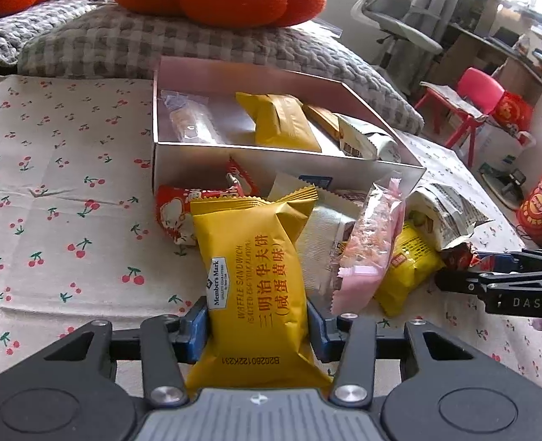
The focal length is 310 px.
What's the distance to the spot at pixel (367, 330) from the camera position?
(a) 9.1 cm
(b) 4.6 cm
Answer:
(a) 9.1 cm
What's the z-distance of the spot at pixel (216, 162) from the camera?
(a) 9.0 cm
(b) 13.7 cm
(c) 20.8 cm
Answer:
(c) 20.8 cm
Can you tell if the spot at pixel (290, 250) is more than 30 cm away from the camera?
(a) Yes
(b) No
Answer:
(b) No
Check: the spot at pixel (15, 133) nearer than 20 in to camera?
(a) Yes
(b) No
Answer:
(a) Yes
